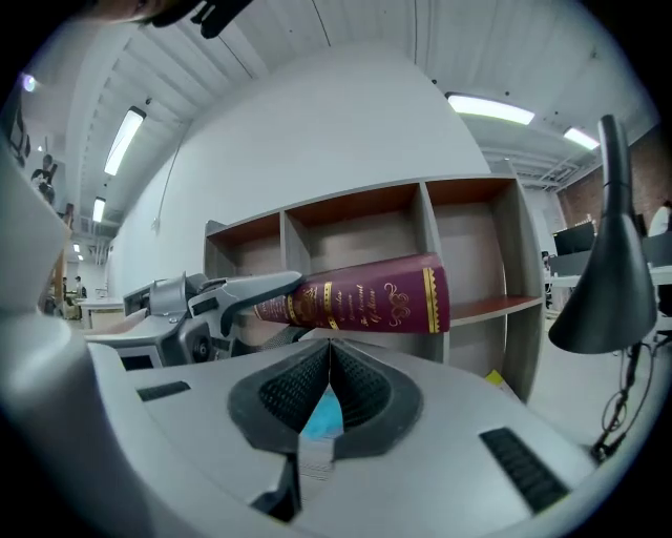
Input: Can you estimate how far the book at (368,296) is from pixel (358,166) in centimetres? Leave out the unit.
Output: 48.3
Input: Guess how far the book at (368,296) is from the lens. Measure in centimetres. Leave out the unit.
Output: 10.5
Input: Pixel (330,189) further away than pixel (222,297)?
Output: Yes.
Input: Guess how far pixel (300,331) is from the lens. Measure in centimetres. Leave out the unit.
Output: 15.2
Input: Is the distance from the camera to pixel (286,365) smaller than the distance from the camera to pixel (311,178)?
Output: Yes.
